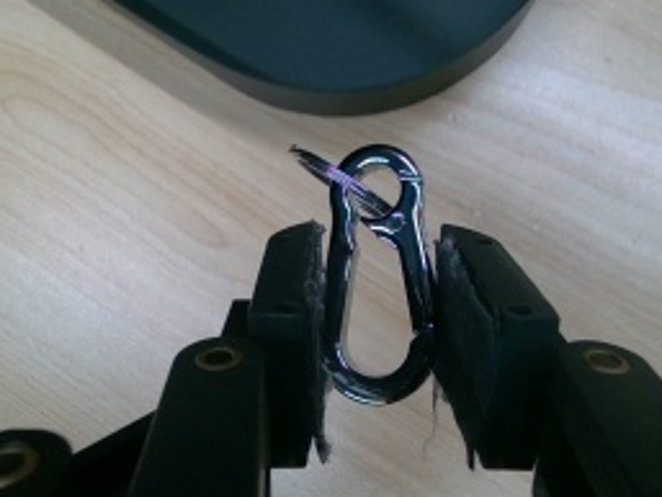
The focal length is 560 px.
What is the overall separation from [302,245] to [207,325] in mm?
120

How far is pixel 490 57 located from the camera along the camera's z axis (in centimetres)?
19.6

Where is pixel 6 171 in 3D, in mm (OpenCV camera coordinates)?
(-124, -30, 214)

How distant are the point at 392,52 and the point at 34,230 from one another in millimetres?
148

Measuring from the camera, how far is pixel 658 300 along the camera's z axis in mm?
187

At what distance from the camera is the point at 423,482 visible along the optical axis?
0.19 metres

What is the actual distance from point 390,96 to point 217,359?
0.421ft

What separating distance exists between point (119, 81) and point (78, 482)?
0.18 m

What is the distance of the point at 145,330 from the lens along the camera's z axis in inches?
8.08

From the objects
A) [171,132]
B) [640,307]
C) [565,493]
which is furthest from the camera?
[171,132]

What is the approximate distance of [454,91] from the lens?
0.20 metres

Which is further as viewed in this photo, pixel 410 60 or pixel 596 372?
pixel 410 60

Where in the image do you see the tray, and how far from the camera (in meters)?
(331, 21), 0.201 meters

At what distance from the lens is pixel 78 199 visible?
211 millimetres

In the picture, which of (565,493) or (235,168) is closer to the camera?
(565,493)

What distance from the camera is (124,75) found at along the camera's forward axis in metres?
0.21

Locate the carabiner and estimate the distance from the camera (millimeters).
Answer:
[379, 284], 197 millimeters

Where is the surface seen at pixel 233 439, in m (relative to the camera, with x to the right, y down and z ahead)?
(-0.010, 0.020, 0.059)

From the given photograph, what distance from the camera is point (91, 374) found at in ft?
0.68
